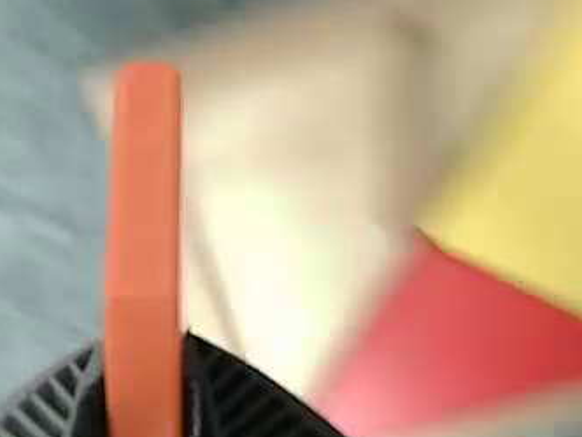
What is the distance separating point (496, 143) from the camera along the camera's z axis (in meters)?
0.16

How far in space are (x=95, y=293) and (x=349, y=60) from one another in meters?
0.08

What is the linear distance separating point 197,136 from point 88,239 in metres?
0.04

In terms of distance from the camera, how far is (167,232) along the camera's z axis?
0.11 meters

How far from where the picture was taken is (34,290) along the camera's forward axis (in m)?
0.18

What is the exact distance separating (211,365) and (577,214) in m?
0.09

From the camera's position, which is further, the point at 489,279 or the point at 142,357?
the point at 489,279

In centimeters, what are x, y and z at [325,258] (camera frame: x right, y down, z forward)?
(0.7, 0.9, 17.6)

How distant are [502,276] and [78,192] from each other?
95 mm

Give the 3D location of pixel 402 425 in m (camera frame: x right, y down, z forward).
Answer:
(0.027, 0.051, 0.198)

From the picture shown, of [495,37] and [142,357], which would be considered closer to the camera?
[142,357]

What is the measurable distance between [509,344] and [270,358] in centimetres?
5.4

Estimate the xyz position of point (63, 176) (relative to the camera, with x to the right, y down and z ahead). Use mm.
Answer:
(-51, -9, 174)

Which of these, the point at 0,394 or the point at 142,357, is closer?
the point at 142,357

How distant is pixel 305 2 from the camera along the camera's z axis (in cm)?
15.5

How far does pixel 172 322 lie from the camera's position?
0.346 feet

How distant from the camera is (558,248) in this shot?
0.578ft

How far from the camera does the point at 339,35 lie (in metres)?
0.16

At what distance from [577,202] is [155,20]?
0.307ft

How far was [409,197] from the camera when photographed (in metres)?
0.17

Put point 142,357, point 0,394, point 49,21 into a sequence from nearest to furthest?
point 142,357
point 49,21
point 0,394

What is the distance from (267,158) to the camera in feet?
0.54

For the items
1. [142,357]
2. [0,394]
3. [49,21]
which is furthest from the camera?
[0,394]
